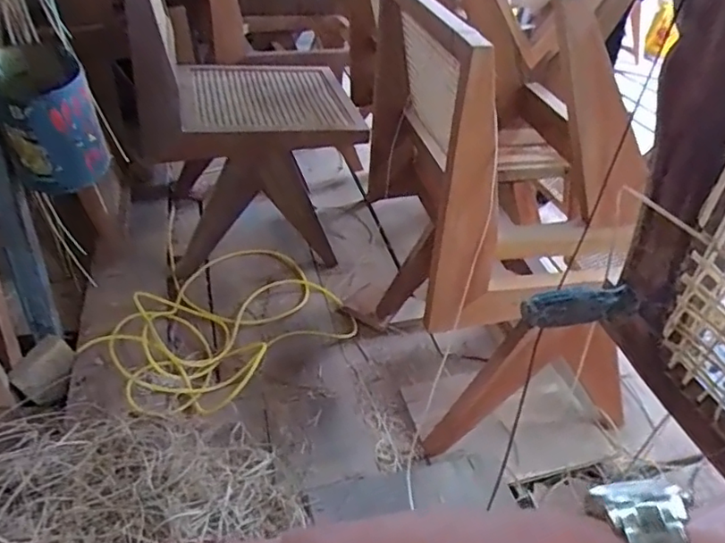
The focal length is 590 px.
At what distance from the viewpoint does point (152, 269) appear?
1.74 metres

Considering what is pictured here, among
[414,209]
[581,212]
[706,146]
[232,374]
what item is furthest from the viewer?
[414,209]

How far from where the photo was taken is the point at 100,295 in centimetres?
166.1

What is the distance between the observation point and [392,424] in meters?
1.30

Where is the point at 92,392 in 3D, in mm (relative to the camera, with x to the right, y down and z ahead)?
(-588, 264, 1283)

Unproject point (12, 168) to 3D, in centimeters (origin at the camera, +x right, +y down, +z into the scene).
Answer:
(-64.1, -18.9, 107.8)

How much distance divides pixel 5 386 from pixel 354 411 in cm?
73.9

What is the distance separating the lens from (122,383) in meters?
1.28

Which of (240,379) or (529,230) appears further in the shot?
(240,379)

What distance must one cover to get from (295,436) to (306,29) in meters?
1.81

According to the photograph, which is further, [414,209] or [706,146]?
[414,209]

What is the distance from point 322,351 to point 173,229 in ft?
2.19

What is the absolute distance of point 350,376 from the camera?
55.28 inches

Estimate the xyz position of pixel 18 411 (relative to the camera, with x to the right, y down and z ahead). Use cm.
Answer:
(-73.4, 29.8, 125.7)

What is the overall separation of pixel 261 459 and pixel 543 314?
893 mm

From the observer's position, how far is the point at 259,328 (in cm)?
152.7

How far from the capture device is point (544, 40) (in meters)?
1.42

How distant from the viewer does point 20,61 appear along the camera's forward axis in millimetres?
1103

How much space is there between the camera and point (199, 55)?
2220 millimetres

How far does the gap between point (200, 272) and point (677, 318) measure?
4.745 feet

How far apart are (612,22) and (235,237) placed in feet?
3.53

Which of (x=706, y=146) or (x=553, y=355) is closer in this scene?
(x=706, y=146)

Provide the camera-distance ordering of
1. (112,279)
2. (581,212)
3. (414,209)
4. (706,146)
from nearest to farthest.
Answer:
(706,146), (581,212), (112,279), (414,209)
